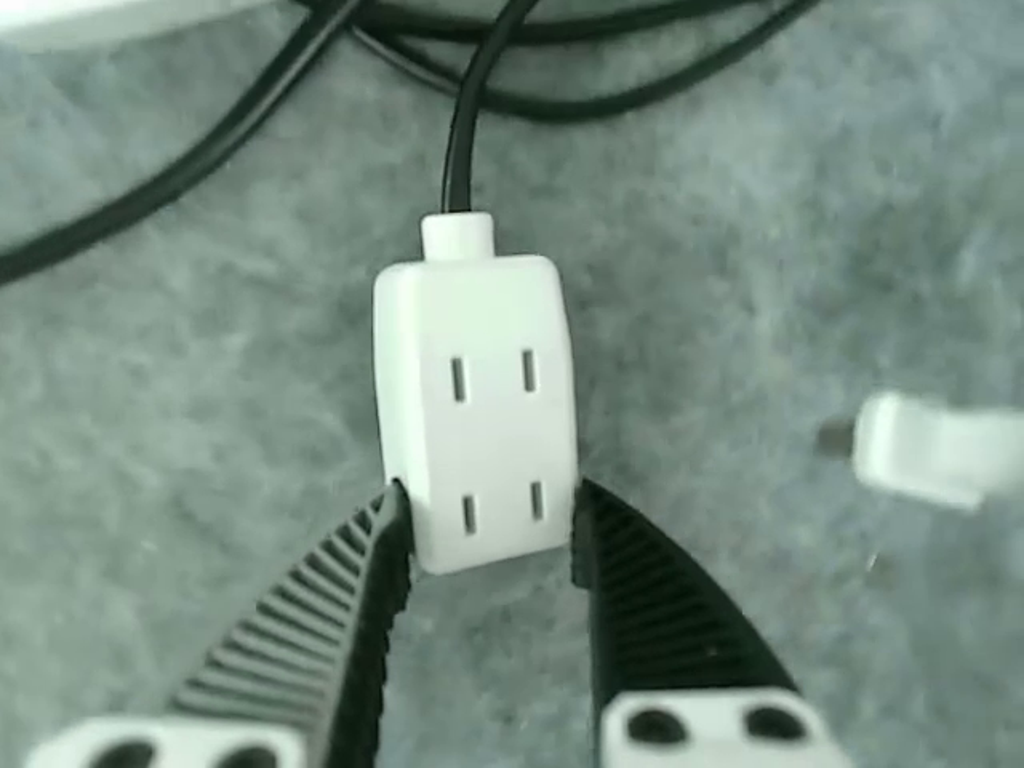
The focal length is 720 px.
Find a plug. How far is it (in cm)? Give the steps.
Position in the image: (471, 327)
Edges: (461, 213), (488, 562)
Span in pixels = sqrt((488 - 461)^2 + (562 - 213)^2) = 350 px
True span: about 5.5 cm
Depth = focal length * true span / span in pixels = 720 * 5.5 / 350 = 11.3 cm
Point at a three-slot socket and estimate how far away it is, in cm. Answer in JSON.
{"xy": [460, 380], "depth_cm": 11.0}
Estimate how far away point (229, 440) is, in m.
0.124
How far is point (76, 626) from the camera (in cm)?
12.3
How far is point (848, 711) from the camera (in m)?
0.154
